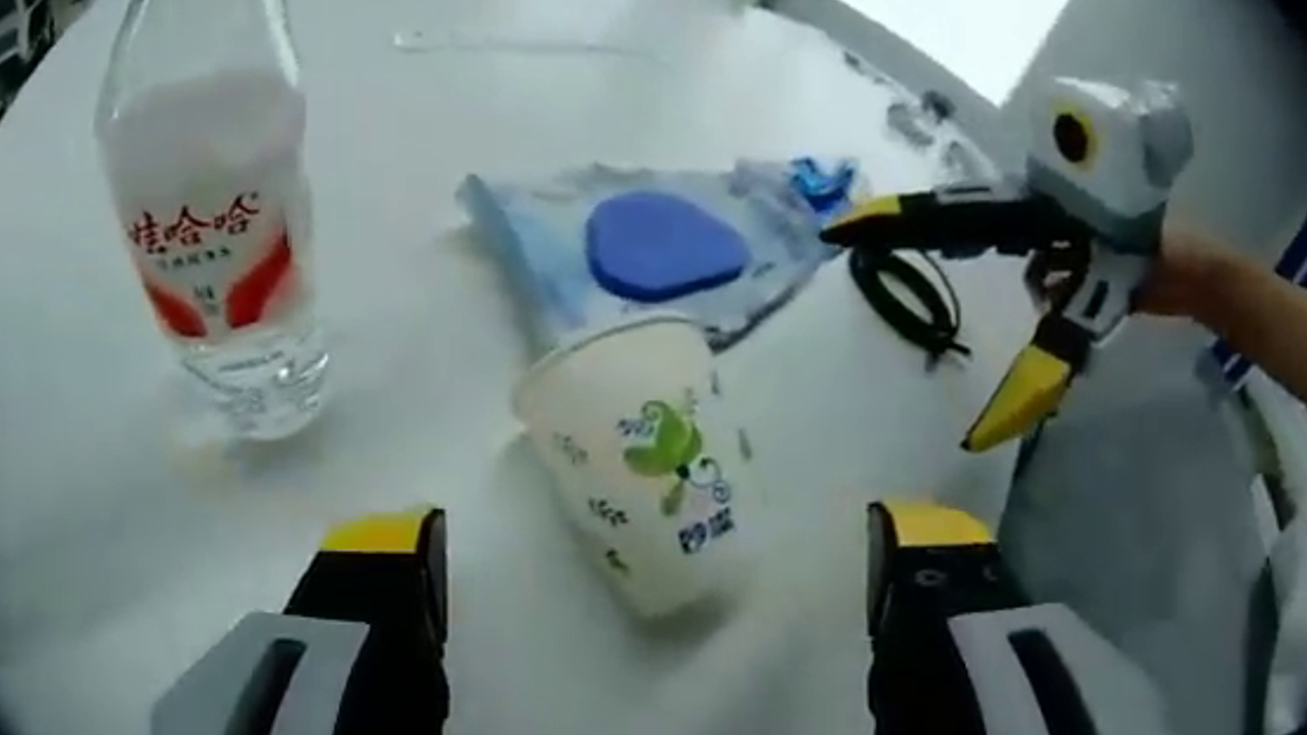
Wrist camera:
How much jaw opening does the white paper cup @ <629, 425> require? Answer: About 5.6 centimeters.
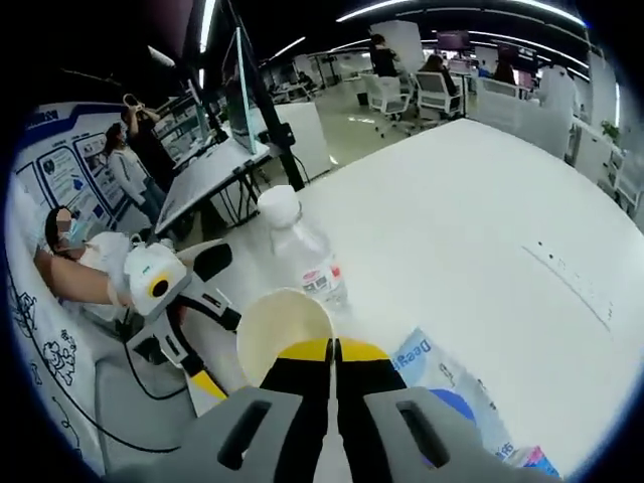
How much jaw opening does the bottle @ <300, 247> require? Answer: About 4.5 centimeters.
